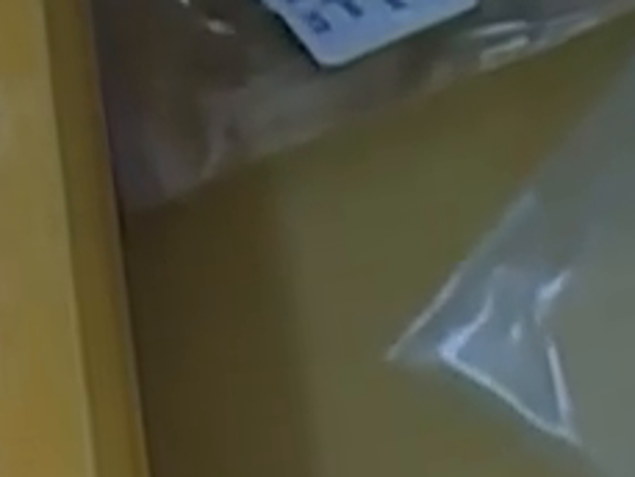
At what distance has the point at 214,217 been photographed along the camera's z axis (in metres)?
0.166

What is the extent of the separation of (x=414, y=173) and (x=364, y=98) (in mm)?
10

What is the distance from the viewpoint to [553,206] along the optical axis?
0.166m

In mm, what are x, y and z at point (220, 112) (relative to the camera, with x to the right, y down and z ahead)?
(-10, -13, 174)

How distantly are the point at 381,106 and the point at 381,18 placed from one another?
1.0 cm

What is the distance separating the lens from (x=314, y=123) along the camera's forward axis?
6.83 inches

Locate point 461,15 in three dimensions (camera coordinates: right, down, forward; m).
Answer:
(0.016, -0.024, 0.178)

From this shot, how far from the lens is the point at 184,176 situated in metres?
0.169

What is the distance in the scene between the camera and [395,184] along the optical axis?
0.170m

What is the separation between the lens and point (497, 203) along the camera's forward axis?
168 millimetres

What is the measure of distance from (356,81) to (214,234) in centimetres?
2.3

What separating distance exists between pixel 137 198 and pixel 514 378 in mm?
42

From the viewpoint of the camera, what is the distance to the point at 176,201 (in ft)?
0.549

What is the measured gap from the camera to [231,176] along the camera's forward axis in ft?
0.552

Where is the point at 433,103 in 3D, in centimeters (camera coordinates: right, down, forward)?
(1.2, -1.4, 17.4)

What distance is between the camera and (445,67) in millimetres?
176
